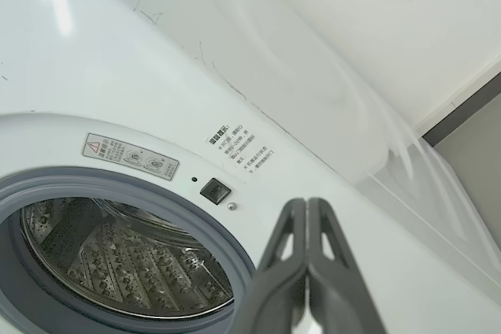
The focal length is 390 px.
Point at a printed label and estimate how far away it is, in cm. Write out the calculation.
Position in the image: (109, 150)
Edges: (85, 143), (176, 169)
Apparent span = sqrt((176 - 85)**2 + (169 - 143)**2) = 95 px
Real span ~ 8.3 cm
Depth = focal length * real span / apparent span = 390 * 8.3 / 95 = 34.1 cm
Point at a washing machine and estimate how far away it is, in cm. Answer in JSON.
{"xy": [85, 102], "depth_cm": 30.3}
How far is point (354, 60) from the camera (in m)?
0.903
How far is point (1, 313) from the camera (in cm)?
48.6
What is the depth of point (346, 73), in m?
0.714
